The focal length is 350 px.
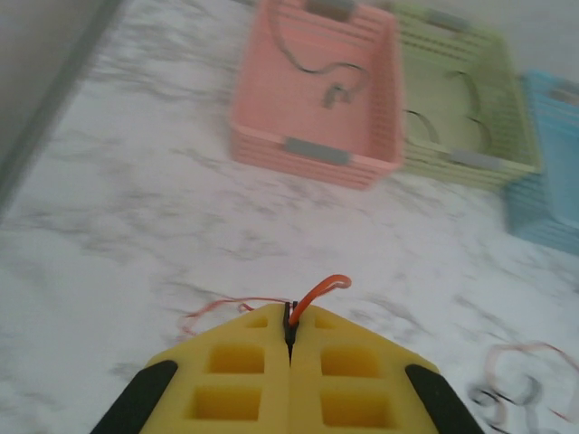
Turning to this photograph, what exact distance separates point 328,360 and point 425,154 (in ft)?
1.46

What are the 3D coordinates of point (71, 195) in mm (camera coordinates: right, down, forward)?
(-246, -23, 397)

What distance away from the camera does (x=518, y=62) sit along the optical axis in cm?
66.2

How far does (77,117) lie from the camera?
0.44m

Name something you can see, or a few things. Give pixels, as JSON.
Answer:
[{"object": "red-orange cable", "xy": [318, 291]}]

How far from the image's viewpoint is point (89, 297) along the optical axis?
358 millimetres

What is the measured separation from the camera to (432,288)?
45.6cm

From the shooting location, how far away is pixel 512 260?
0.51 m

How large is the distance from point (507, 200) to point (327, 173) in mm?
302

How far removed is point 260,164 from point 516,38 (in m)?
0.53

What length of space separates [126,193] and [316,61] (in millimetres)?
363

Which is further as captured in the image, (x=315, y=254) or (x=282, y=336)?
(x=315, y=254)

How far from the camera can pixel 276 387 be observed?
59mm

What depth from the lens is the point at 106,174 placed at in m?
0.42

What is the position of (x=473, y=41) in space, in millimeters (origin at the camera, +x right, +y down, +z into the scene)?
(327, -308, 615)

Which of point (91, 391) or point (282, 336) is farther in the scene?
point (91, 391)

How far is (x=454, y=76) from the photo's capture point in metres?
0.65

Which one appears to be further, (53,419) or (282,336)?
(53,419)
